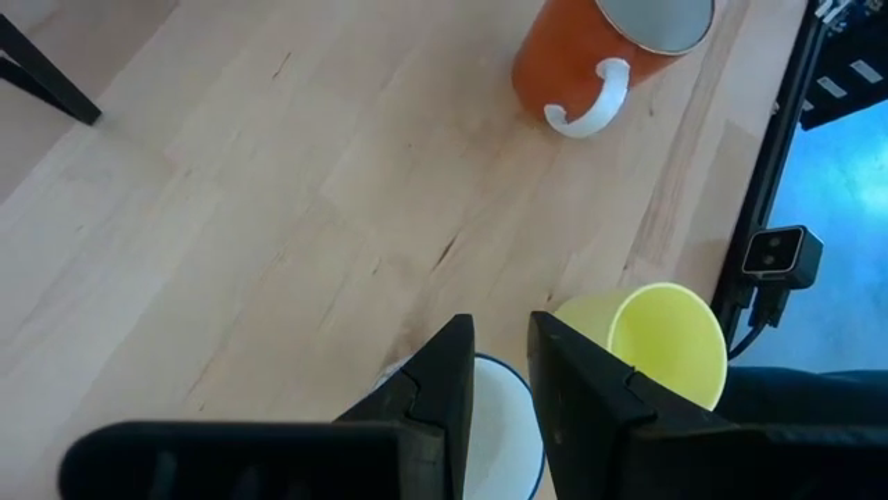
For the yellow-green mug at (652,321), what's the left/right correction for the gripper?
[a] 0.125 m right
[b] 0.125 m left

a

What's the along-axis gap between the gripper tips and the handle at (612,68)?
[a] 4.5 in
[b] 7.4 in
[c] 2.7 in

b

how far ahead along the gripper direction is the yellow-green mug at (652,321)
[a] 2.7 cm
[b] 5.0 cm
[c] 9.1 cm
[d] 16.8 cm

d

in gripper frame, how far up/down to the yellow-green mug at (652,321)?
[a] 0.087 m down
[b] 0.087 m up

a

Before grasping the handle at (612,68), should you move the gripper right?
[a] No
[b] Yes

b

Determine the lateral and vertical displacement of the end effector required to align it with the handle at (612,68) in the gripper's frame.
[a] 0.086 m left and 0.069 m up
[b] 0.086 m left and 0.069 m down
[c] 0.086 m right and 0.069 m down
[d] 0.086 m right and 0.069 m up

d

